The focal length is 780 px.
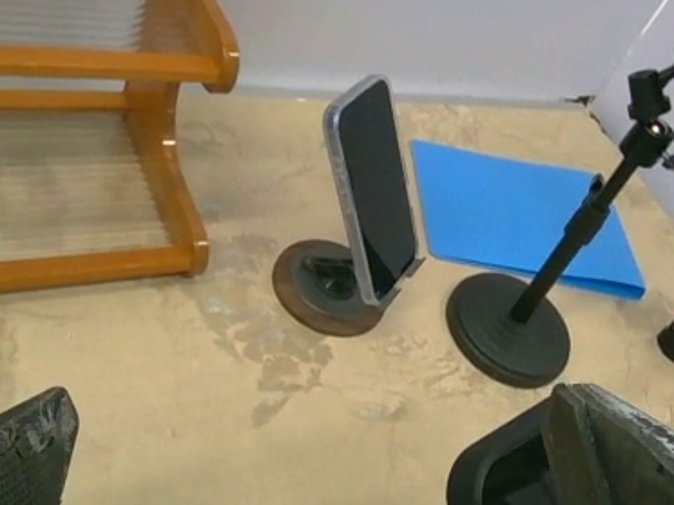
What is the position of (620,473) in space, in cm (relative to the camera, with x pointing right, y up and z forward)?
(4.3, -3.4, 11.6)

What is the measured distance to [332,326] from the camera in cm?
58.6

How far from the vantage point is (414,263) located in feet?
1.93

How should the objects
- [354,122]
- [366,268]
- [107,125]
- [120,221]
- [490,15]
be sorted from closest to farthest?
1. [354,122]
2. [366,268]
3. [120,221]
4. [107,125]
5. [490,15]

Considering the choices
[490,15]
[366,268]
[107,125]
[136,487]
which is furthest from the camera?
[490,15]

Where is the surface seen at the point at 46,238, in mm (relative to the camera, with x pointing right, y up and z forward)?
(-204, 10, 554)

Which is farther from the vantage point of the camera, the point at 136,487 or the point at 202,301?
the point at 202,301

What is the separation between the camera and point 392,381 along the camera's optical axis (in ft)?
1.90

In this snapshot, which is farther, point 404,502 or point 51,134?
point 51,134

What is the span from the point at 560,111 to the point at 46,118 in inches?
24.00

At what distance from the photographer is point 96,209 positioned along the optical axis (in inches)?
23.12

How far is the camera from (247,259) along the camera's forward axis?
0.61 meters

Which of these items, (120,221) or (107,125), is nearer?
(120,221)

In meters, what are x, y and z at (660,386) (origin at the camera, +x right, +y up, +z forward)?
(0.290, -0.120, 0.682)

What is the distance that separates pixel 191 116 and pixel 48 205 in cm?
17.2

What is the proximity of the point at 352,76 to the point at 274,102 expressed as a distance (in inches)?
4.12

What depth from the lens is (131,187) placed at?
61.5 cm

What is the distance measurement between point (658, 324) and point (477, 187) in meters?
0.22

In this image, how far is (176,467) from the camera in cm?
47.4

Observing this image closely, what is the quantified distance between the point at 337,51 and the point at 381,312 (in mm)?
299

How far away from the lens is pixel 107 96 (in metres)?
0.65

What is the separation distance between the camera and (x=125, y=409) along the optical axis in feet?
1.60

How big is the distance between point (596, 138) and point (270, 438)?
0.62 m
